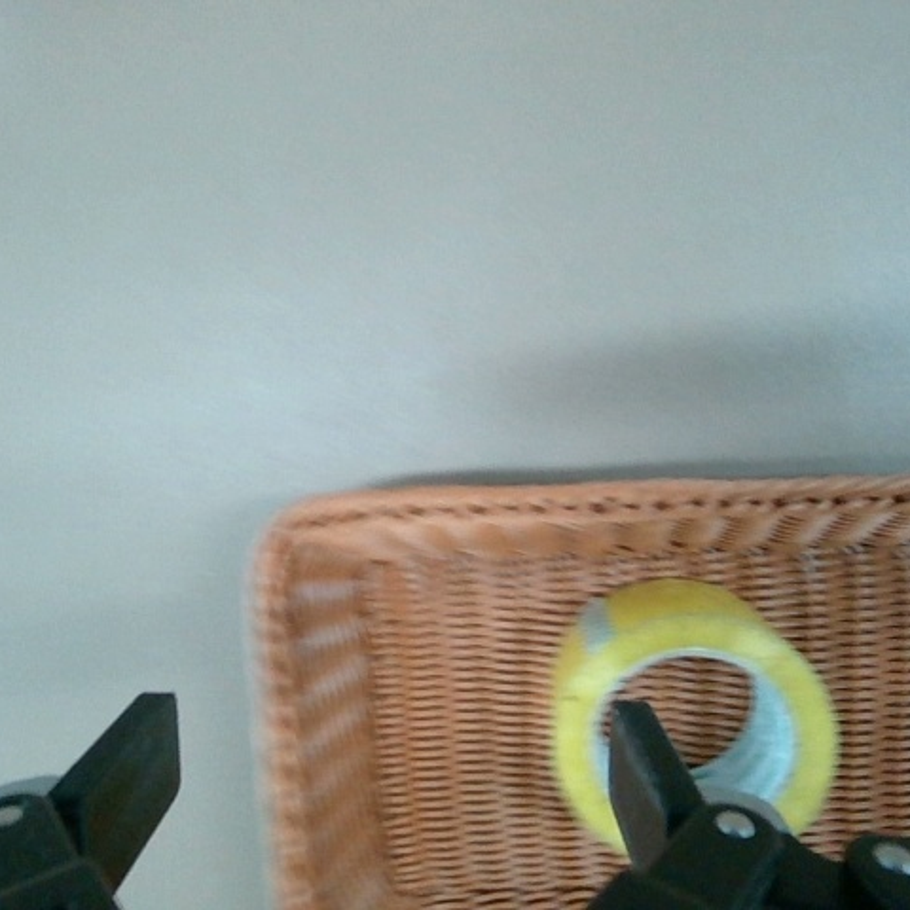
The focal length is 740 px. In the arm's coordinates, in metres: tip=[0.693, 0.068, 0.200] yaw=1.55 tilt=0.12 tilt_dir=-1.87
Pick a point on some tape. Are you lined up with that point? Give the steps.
Tape: pixel (778, 685)
Where the gripper would land: (467, 571)
Error right in the picture: about 0.129 m
Error up in the picture: about -0.036 m
Picture right, in the arm's axes = (cos(yaw), sin(yaw)) = (cos(1.55), sin(1.55)) = (0.021, 1.000)
Picture up, in the arm's axes = (-sin(yaw), cos(yaw)) = (-1.000, 0.021)
Move = error right * picture right + error up * picture up = 0.129 * (0.021, 1.000) + (-0.036) * (-1.000, 0.021) = (0.039, 0.128) m
Goal = tip + move = (0.693, 0.068) + (0.039, 0.128) = (0.732, 0.196) m
Length of the move = sqrt(0.039^2 + 0.128^2) = 0.134 m
Lined up (within 0.02 m)? 0.134 >= 0.02, so no
